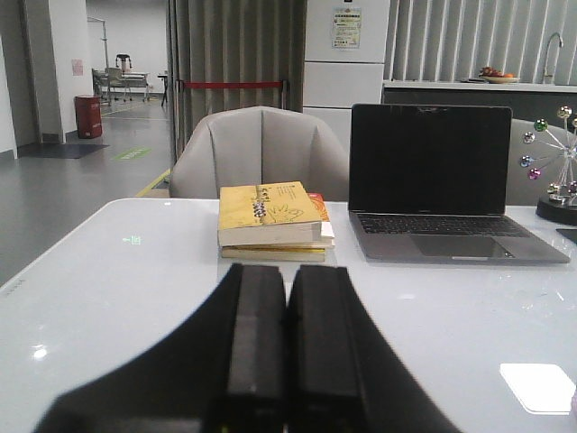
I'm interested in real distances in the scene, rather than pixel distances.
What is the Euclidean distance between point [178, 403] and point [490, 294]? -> The estimated distance from point [490, 294] to point [178, 403] is 57.7 cm.
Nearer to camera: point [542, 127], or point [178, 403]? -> Looking at point [542, 127] and point [178, 403], what sits nearer the lens is point [178, 403].
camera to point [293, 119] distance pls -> The z-distance from the camera to point [293, 119] is 122.6 cm.
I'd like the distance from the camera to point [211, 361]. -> The distance from the camera to point [211, 361] is 7.6 cm.
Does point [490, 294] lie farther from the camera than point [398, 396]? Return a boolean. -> True
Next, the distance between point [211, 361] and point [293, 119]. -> Point [293, 119] lies at a distance from point [211, 361] of about 117.5 cm.
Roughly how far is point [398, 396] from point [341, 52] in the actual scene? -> The estimated distance from point [341, 52] to point [398, 396] is 335.3 cm.
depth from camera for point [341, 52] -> The photo places point [341, 52] at a depth of 322.7 cm.
